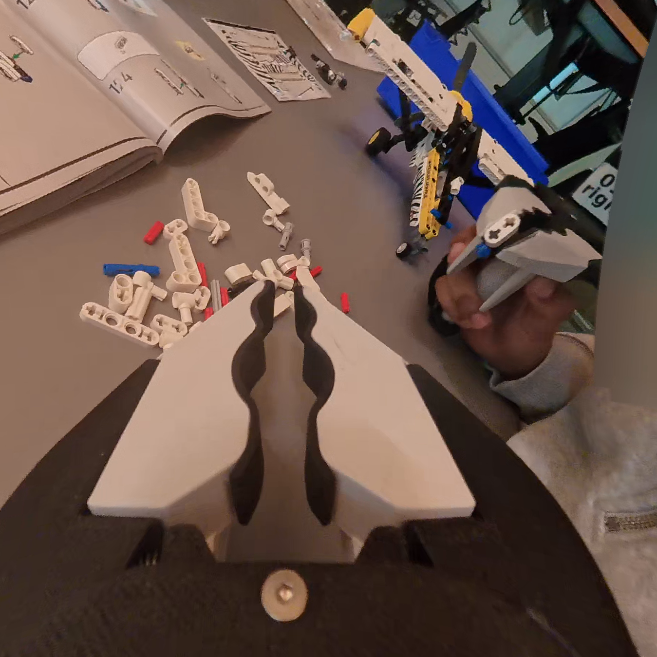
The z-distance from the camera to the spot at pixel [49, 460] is 2.6 inches.
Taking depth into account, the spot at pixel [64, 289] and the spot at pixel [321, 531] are 5.8 inches apart.
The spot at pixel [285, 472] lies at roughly 6.9 inches from the camera.
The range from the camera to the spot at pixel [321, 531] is 6.8 inches.
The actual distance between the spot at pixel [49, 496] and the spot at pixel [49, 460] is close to 0.3 inches.
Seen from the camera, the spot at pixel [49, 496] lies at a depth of 2.4 inches.
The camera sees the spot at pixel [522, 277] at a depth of 8.9 inches.
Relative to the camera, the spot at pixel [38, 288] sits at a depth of 5.5 inches.
